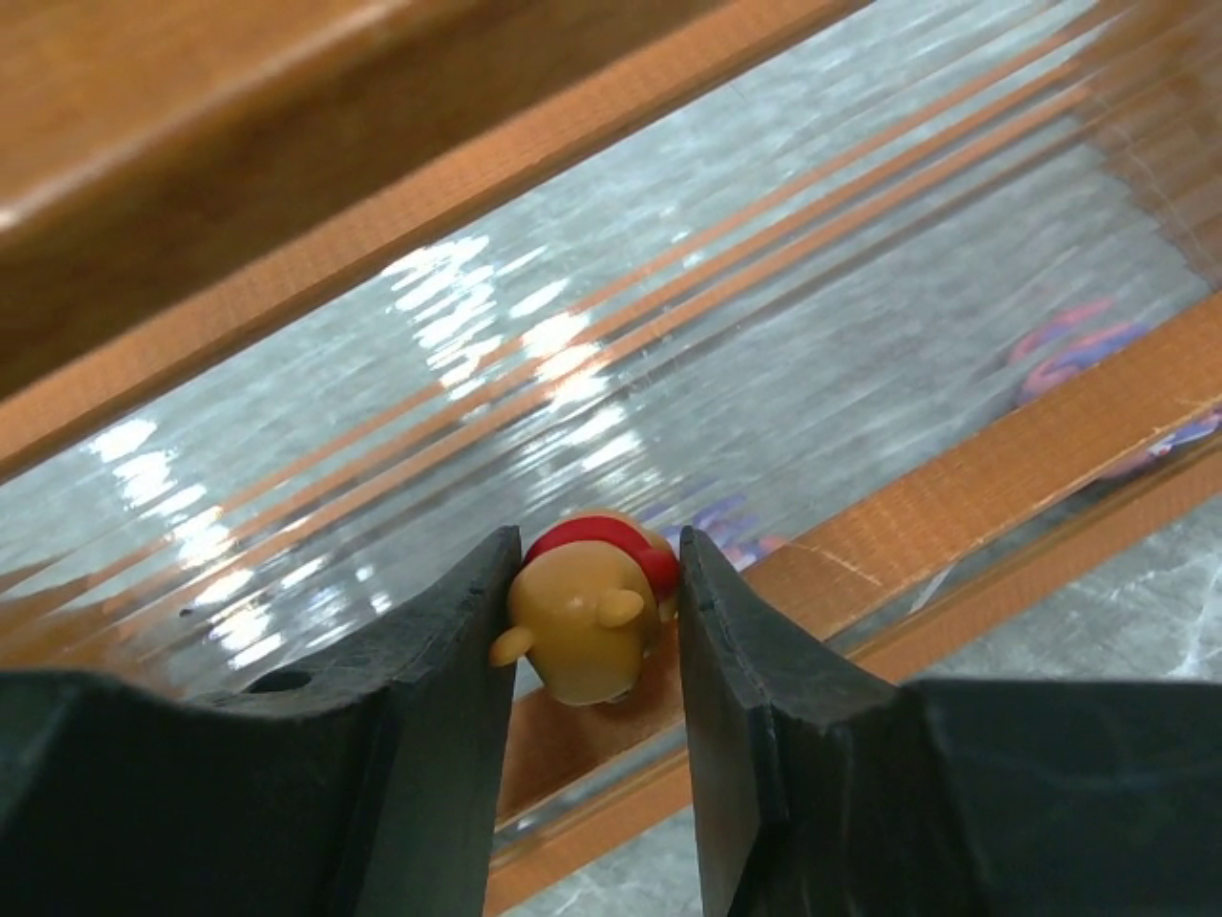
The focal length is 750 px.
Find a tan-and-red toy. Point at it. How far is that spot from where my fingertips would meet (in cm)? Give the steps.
Where the fingertips would meet: at (598, 547), depth ≈ 14.9 cm
Tan-and-red toy: at (577, 648), depth ≈ 12.1 cm
Ahead = object depth − fingertip depth = 12.1 − 14.9 = -2.8 cm
Right of the fingertips ≈ -0.2 cm
Down from the fingertips ≈ 1.3 cm
Straight-line distance = √(ahead² + right² + down²) = √((-2.8)² + (-0.2)² + 1.3²) = 3.1 cm
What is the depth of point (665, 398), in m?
0.325
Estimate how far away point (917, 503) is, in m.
0.154
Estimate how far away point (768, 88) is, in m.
0.357
